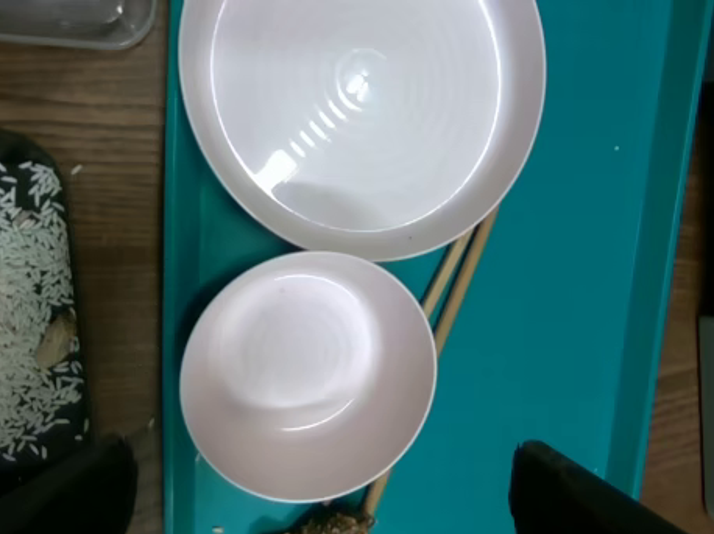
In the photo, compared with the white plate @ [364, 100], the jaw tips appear lower.
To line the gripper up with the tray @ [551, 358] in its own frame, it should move 14.2 cm to the right and 11.1 cm down.
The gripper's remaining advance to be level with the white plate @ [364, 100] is 20.7 cm.
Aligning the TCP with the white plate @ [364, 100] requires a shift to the right.
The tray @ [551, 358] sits 26.5 cm from the gripper's fingertips.
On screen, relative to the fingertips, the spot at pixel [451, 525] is lower.
